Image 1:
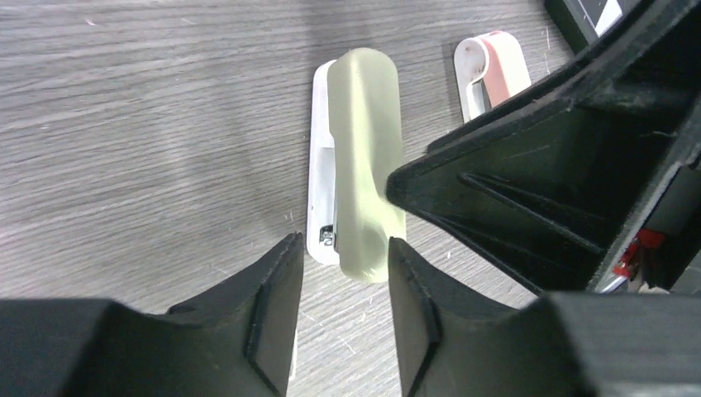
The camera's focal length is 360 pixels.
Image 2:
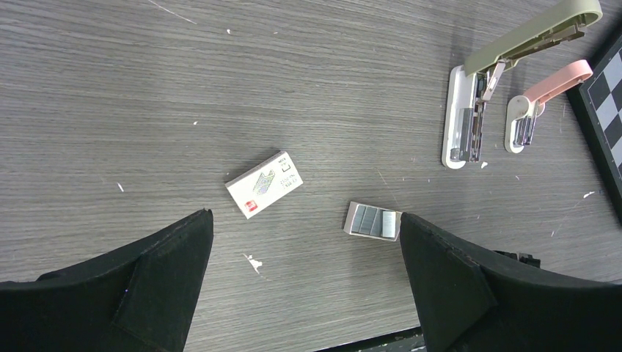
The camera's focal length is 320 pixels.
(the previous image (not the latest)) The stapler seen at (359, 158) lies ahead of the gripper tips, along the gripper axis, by 0.03 m.
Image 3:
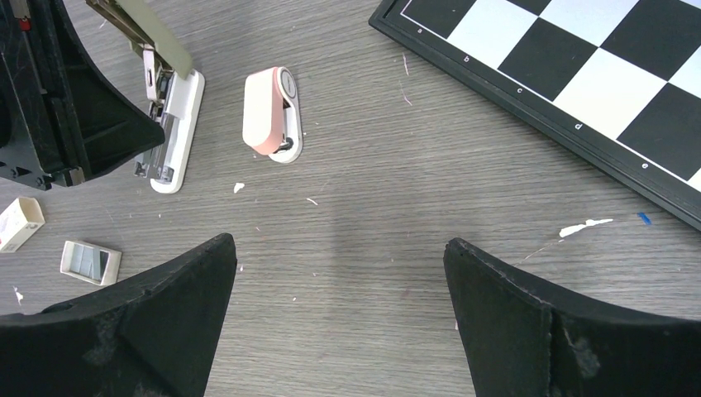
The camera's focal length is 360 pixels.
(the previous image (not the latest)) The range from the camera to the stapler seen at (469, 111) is 0.31 m.
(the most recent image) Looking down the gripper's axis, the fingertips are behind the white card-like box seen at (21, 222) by 0.12 m.
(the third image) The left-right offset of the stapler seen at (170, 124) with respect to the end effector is 0.14 m left.
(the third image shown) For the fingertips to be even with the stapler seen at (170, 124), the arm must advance 0.15 m.
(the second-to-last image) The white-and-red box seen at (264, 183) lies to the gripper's left.
